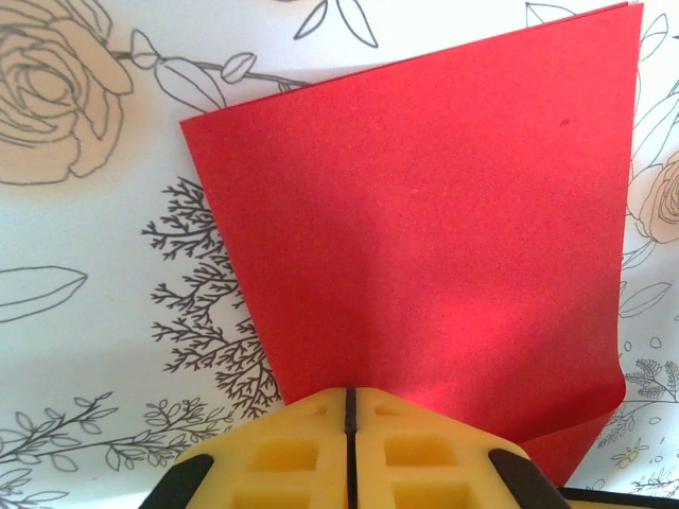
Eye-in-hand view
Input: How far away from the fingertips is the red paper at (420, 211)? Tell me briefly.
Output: Around 1.8 in to the red paper.
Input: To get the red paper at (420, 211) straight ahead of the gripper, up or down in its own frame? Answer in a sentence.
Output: Shift up.
